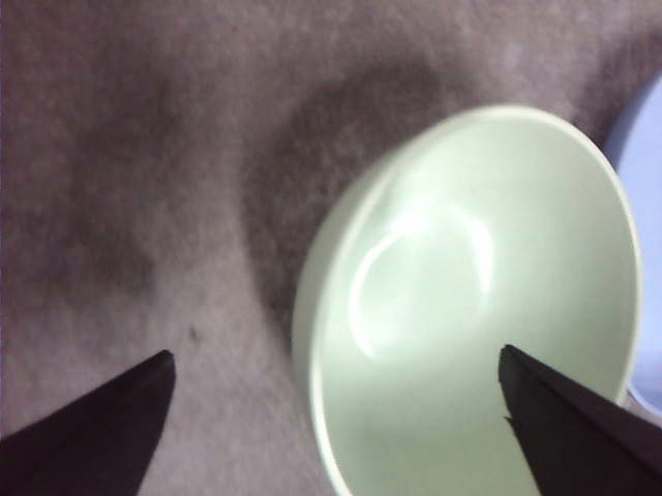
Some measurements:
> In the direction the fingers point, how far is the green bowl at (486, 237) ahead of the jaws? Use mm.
About 83 mm
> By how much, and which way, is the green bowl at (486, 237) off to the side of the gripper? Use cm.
Right 6 cm
